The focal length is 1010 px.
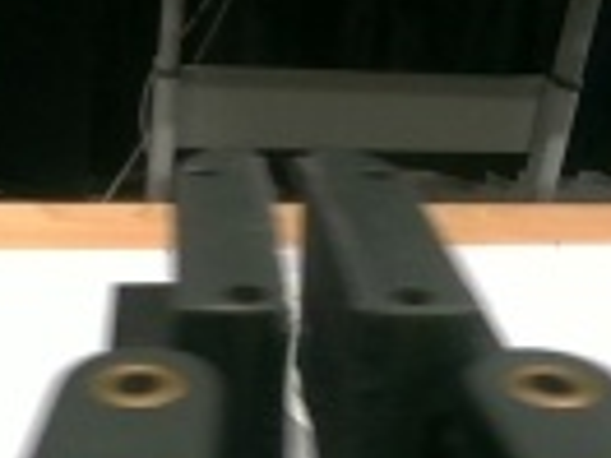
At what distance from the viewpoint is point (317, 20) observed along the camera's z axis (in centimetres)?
226.4

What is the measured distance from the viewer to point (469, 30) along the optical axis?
233.2 centimetres

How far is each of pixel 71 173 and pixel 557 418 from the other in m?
1.998

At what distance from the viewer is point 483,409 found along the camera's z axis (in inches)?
2.91

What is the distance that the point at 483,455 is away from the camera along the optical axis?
0.239 ft

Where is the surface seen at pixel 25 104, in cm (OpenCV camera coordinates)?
(-55.6, -24.6, 196.0)

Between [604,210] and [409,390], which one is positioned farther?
[604,210]

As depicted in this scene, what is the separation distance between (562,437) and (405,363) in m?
0.017

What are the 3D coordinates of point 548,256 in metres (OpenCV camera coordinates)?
(0.122, 0.015, 0.523)

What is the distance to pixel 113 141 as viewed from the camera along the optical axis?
2048 millimetres

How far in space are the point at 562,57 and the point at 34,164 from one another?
104.7 centimetres

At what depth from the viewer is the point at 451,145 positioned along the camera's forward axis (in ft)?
6.762

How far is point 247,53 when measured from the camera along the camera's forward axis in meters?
2.272

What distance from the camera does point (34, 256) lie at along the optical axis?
0.448 meters

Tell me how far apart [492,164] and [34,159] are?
103.9 centimetres

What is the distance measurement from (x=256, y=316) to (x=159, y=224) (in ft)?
1.518

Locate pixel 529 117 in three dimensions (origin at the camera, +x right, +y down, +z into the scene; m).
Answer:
(0.440, -0.218, 2.063)

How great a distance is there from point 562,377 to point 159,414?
31mm

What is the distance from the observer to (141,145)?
2.034 meters
